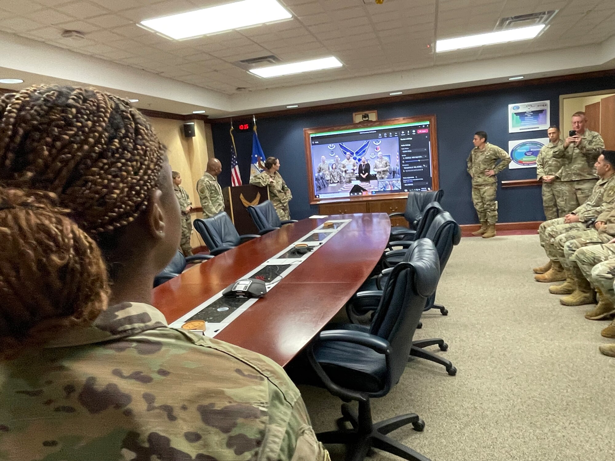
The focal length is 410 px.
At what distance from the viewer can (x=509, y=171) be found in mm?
6910

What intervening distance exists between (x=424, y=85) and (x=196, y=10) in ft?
13.4

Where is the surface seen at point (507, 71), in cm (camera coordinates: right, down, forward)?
(296, -236, 609)

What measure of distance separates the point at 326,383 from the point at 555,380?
5.20 ft

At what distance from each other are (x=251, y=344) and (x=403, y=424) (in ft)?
3.22

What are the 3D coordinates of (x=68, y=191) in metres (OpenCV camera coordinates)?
(-0.30, -0.05, 0.52)

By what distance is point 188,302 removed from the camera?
2.15m

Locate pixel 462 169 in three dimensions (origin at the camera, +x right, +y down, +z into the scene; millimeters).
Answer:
(2680, -1059, 7137)

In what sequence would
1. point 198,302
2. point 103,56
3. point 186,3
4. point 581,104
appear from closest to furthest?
point 198,302, point 186,3, point 103,56, point 581,104

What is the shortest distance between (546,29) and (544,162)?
77.7 inches

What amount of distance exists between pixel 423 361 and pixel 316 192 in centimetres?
535

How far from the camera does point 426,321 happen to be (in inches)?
137

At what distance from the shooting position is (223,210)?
20.8 feet

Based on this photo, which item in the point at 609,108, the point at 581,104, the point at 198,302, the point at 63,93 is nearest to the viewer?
the point at 63,93

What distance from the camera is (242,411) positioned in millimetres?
510

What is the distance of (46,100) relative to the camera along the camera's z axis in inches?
21.0

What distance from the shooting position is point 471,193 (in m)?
7.07

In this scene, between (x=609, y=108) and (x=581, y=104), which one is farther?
(x=581, y=104)

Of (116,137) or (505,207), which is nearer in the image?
(116,137)

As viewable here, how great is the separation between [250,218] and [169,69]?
2515mm

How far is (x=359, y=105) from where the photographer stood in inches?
291

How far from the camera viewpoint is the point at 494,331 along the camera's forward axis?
124 inches

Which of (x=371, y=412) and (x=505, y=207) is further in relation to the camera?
(x=505, y=207)
